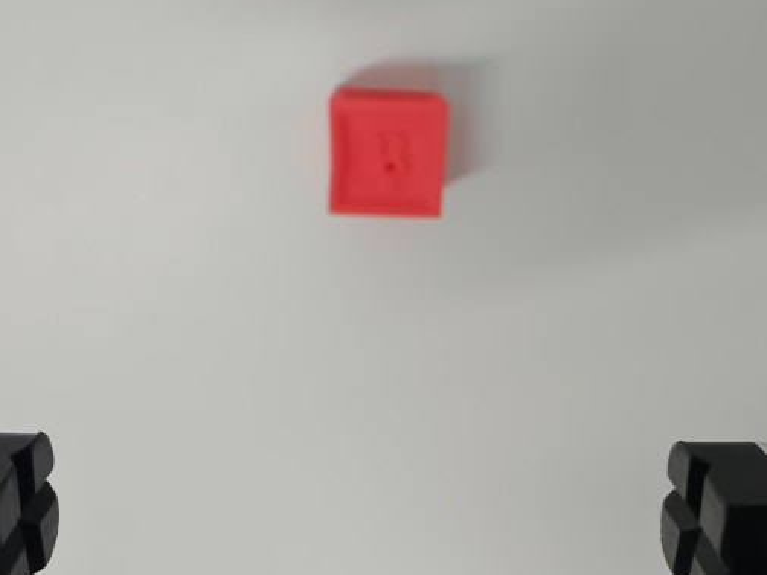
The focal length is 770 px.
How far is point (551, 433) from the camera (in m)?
0.450
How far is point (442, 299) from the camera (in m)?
0.428
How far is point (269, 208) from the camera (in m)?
0.415
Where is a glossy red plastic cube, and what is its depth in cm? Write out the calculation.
Location: (386, 133)
Edge pixels: (331, 150), (443, 155)
Size in the image = sqrt((443 - 331)^2 + (155 - 150)^2) = 112 px
Real size: about 5.2 cm
Distance from the camera = focal length * real size / size in the image = 770 * 5.2 / 112 = 35.8 cm
